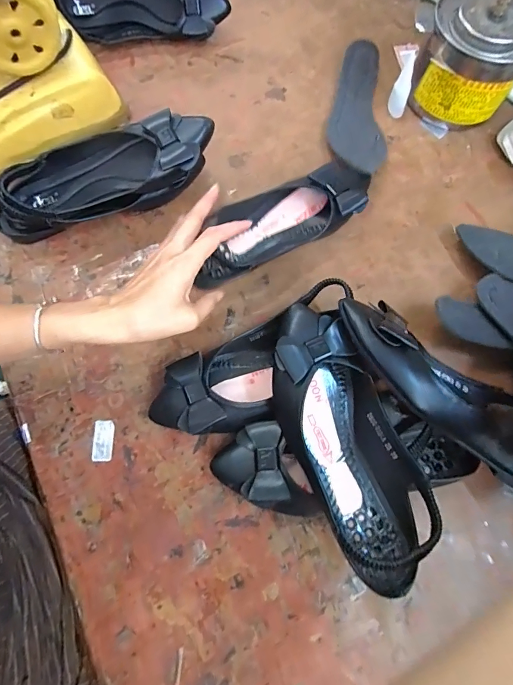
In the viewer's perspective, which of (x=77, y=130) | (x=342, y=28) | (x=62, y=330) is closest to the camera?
(x=62, y=330)

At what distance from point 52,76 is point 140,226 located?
20.7cm

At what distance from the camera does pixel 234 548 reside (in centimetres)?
39.7

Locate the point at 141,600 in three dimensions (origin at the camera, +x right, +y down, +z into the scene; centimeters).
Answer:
(-10.7, 23.5, 38.4)

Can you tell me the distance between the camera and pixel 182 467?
1.347 feet

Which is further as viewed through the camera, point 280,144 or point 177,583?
point 280,144

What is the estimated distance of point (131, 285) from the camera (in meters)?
0.34

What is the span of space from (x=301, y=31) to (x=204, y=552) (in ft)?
2.34

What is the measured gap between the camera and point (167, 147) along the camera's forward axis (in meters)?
0.40

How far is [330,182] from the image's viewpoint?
442 millimetres

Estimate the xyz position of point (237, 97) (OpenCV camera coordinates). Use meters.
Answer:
(-0.028, -0.362, 0.520)

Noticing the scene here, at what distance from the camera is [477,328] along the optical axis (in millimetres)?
414

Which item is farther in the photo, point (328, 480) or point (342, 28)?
point (342, 28)

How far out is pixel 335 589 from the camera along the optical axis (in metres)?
0.39

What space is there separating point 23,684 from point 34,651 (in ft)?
0.07

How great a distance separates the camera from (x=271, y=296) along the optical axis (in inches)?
18.01

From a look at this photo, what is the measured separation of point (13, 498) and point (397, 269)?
51.4cm

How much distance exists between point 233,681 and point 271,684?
0.113 feet

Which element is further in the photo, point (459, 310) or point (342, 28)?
point (342, 28)

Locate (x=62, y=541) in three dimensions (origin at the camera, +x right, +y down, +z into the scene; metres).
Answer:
(-0.187, 0.188, 0.395)

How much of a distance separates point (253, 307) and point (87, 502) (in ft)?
0.87

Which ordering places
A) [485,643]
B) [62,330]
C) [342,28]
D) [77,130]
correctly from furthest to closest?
[342,28] > [77,130] > [62,330] > [485,643]

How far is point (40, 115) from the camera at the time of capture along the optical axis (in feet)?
1.43
